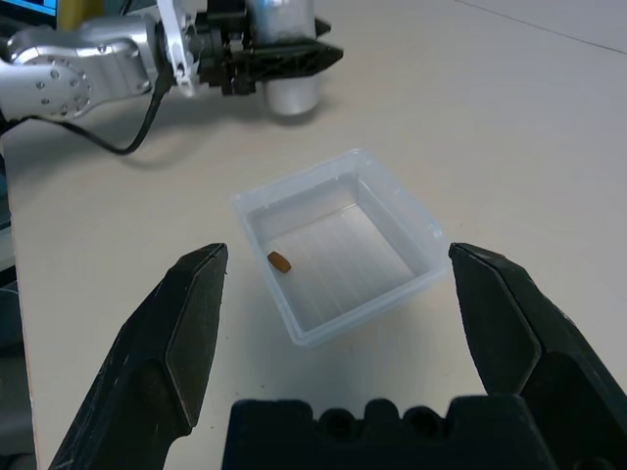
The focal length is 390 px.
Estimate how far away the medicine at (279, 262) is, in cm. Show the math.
Real size: about 2.0 cm
Edge pixels: (270, 253), (288, 271)
Size in pixels = sqrt((288 - 270)^2 + (271 - 253)^2) = 25 px
Depth = focal length * real size / size in pixels = 390 * 2.0 / 25 = 31.2 cm
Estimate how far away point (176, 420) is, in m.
0.08
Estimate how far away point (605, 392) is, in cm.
6.8
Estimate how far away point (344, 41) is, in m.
0.54
